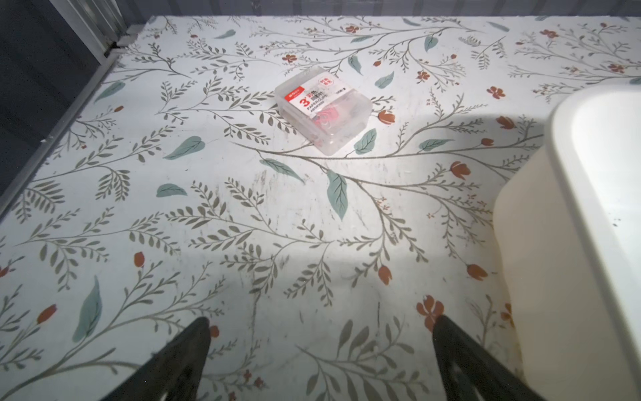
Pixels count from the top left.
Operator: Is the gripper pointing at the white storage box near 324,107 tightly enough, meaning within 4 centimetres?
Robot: no
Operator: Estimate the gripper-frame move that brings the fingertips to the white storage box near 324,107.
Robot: right: 0.3 centimetres, up: 7.0 centimetres and forward: 11.8 centimetres
